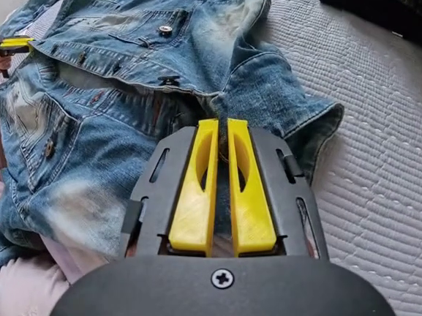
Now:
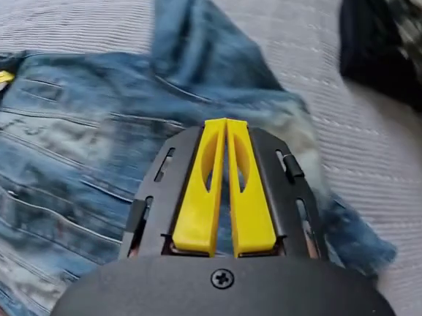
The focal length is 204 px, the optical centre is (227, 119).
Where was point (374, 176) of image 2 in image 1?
[331, 63]
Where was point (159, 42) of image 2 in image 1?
out of view
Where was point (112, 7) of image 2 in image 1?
out of view
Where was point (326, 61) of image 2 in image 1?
out of view
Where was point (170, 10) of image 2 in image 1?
out of view
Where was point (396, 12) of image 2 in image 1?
out of view
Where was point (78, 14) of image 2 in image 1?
out of view
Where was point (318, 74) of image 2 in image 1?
out of view
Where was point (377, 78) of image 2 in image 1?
out of view
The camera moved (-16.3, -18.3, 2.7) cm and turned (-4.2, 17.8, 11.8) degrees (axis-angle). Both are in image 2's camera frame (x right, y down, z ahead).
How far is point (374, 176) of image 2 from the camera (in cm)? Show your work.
Same point in image 1: (331, 63)
Lens distortion: too large to triangulate
Depth ~ 22.8 cm
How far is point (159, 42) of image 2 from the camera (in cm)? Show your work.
Same point in image 1: out of view, so can't triangulate
Depth ~ 27.7 cm
